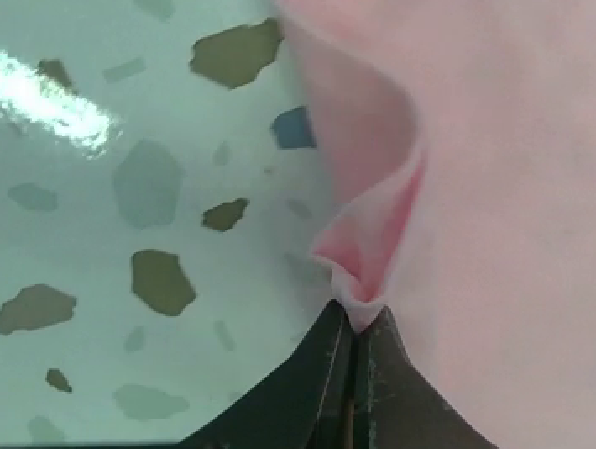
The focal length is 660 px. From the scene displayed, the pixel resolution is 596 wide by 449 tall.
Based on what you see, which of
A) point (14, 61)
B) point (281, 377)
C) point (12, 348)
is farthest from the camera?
point (12, 348)

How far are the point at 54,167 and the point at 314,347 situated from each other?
0.10m

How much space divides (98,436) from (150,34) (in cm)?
11.6

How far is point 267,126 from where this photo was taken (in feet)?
0.58

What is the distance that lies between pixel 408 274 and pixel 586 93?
75 mm

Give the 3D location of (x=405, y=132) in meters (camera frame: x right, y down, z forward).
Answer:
(0.030, -0.025, 0.177)

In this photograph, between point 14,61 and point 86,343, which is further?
point 86,343

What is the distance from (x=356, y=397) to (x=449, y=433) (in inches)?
0.76

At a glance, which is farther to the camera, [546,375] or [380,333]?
[546,375]

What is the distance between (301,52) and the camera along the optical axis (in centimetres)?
17.0

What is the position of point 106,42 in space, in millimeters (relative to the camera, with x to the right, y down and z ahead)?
(-47, -45, 169)

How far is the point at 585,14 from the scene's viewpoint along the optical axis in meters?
0.17

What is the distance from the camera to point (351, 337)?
0.12 meters

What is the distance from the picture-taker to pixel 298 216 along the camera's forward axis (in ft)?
0.61

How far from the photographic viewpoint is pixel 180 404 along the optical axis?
0.659 ft

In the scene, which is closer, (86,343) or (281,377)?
(281,377)

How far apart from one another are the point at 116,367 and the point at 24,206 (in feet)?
0.17

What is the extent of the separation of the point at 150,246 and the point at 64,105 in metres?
0.04

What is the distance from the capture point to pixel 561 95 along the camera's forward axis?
7.08 inches

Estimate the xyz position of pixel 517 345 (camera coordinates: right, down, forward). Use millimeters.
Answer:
(70, 39, 202)

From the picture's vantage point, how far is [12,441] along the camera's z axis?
20.0 cm

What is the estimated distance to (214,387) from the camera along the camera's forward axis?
0.20 metres

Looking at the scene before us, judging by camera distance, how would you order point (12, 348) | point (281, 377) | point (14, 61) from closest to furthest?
point (281, 377), point (14, 61), point (12, 348)
